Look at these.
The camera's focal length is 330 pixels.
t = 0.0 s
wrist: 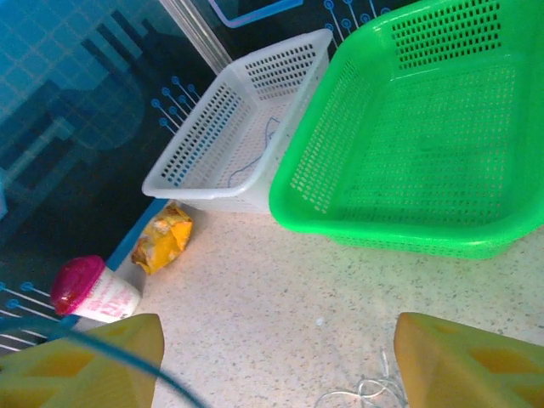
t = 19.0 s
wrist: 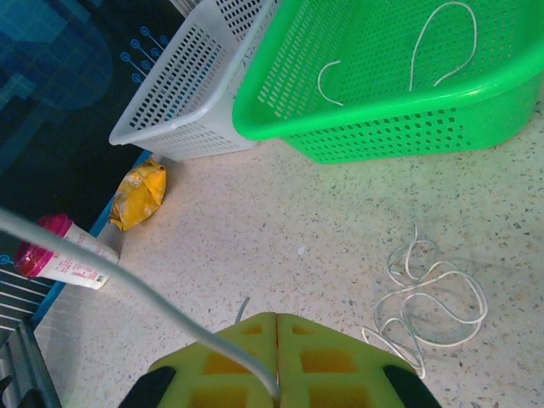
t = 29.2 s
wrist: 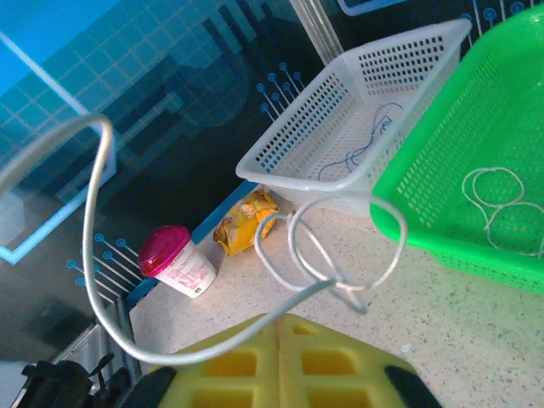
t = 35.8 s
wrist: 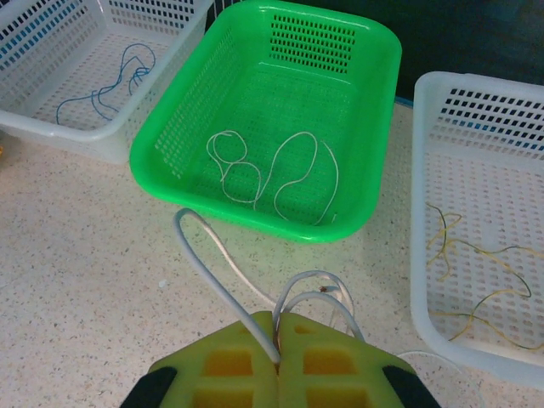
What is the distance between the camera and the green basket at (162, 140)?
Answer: 38.7 cm.
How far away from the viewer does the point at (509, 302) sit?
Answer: 37.4 cm.
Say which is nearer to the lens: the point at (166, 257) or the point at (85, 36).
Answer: The point at (166, 257).
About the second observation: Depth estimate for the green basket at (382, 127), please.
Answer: 24.4 cm.
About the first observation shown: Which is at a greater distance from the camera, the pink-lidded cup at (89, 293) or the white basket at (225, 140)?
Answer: The white basket.
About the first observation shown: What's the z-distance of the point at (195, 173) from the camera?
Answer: 62.3 cm.
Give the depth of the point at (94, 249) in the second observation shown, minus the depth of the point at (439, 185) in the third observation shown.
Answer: 9.9 cm.
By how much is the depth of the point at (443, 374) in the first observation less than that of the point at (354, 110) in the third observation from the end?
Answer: 14.6 cm.
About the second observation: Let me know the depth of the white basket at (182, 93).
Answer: 58.9 cm.
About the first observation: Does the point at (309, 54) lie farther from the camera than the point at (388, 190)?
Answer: Yes.
